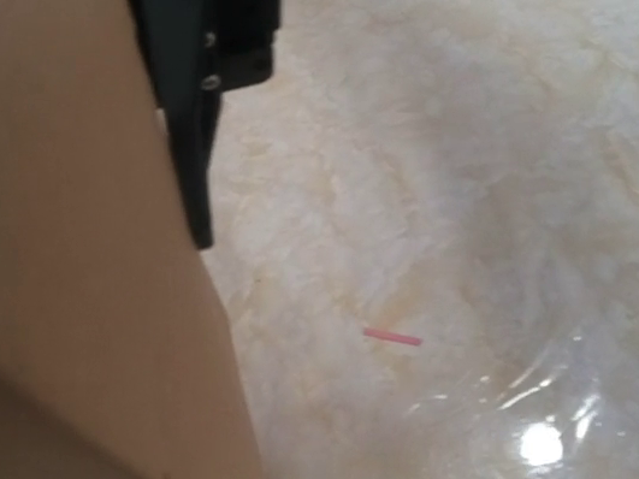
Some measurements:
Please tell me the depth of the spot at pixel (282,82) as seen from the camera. 49.8 centimeters
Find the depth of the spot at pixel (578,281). 34.4 centimeters
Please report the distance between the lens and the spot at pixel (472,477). 30.0 centimeters
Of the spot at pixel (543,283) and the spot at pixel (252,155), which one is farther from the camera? The spot at pixel (252,155)
